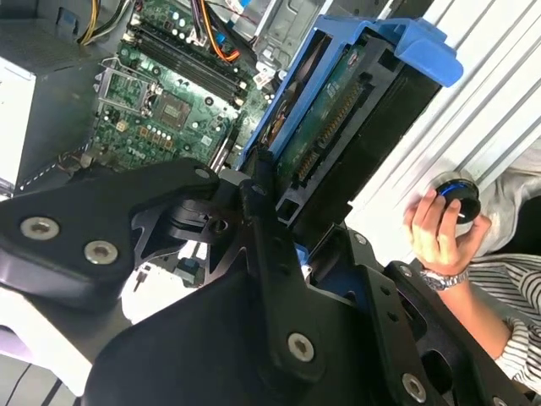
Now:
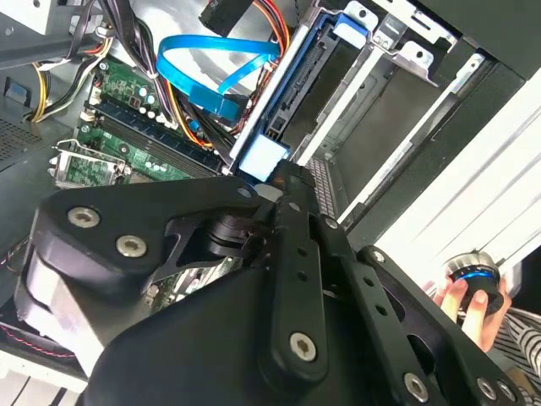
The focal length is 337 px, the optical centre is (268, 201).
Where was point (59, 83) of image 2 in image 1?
[104, 12]
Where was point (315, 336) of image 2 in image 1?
on the gripper
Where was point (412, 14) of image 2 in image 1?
out of view
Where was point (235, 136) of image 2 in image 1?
[254, 46]
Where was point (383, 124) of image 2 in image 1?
hidden
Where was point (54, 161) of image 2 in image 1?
[99, 78]
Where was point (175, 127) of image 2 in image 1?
[203, 44]
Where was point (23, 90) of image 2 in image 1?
[73, 18]
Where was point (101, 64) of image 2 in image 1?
out of view
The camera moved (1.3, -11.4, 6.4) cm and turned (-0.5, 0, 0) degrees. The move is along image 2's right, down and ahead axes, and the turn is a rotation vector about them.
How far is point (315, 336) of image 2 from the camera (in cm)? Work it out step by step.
Match in image 1: it moves with the camera, so can't triangulate
Estimated depth ≈ 6.7 cm
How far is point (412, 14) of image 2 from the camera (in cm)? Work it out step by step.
Match in image 1: out of view, so can't triangulate
Estimated depth ≈ 15.1 cm
